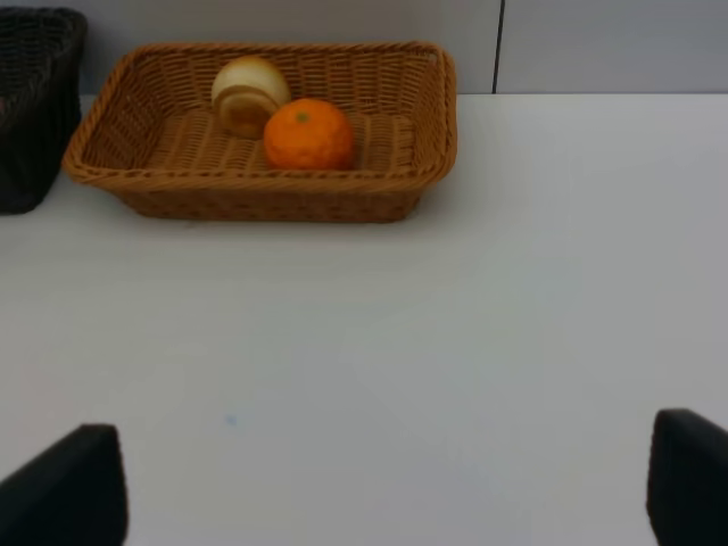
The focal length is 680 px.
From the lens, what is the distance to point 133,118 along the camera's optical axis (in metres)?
0.595

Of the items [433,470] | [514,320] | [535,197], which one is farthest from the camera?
[535,197]

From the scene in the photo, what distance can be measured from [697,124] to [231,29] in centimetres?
42.8

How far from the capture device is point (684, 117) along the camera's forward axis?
622mm

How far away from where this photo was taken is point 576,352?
449 millimetres

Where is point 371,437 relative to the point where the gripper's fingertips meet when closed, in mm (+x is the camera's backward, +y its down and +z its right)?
(-293, 65, 1)

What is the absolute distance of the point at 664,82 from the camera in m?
0.643

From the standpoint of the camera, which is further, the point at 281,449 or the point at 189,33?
the point at 189,33

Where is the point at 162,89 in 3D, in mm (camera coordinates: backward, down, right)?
(-630, -172, -182)

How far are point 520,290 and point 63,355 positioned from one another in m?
0.319

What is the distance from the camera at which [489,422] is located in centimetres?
41.6

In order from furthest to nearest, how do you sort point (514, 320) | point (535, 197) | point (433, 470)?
point (535, 197)
point (514, 320)
point (433, 470)

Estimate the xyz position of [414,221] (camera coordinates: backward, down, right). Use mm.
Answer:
(-546, -45, 42)

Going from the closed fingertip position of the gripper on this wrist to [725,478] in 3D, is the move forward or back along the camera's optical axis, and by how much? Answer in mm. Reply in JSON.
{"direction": "back", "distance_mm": 25}

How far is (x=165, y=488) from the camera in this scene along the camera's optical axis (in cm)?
39.7

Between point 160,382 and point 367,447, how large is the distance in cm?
14.4

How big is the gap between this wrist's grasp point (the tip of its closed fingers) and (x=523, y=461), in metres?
0.301

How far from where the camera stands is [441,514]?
378mm

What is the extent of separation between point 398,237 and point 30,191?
0.983 feet

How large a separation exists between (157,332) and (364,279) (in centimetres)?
15.1

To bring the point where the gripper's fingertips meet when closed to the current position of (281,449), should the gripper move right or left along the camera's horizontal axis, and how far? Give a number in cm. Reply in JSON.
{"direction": "left", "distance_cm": 5.2}

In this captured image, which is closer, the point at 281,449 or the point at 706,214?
the point at 281,449

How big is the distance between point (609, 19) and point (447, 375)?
368 mm

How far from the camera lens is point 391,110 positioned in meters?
0.630

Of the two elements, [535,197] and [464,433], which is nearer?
[464,433]

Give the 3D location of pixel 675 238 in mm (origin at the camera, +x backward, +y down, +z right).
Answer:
(-517, -30, 234)

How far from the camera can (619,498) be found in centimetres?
38.0
